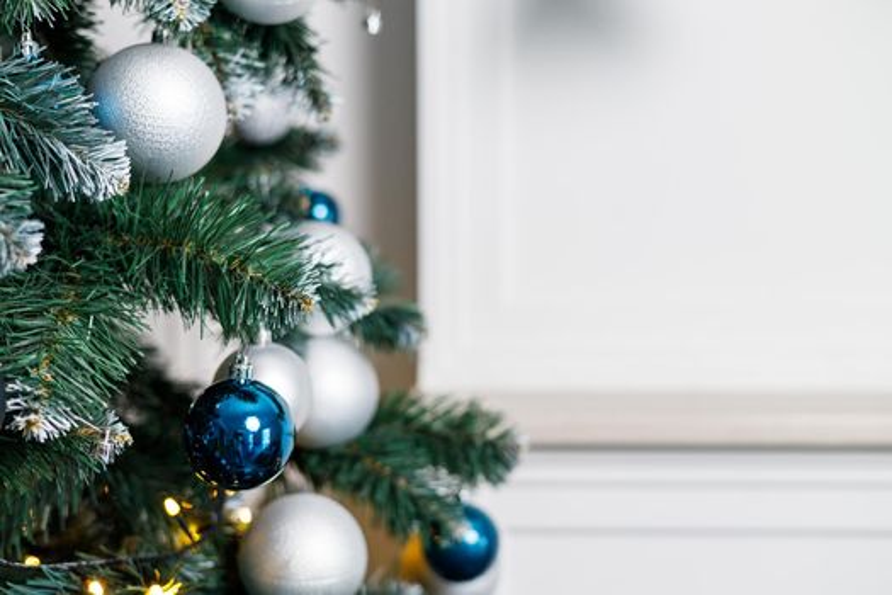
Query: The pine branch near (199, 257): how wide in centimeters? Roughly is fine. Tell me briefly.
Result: About 7 centimeters across.
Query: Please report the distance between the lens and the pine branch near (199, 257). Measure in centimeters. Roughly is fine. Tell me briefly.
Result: About 94 centimeters from the camera.
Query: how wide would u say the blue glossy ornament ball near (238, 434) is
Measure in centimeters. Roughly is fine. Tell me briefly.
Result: 6 centimeters wide.
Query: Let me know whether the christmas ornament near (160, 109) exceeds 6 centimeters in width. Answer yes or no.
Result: Yes.
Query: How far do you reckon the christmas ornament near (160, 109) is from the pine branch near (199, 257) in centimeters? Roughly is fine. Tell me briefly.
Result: roughly 9 centimeters
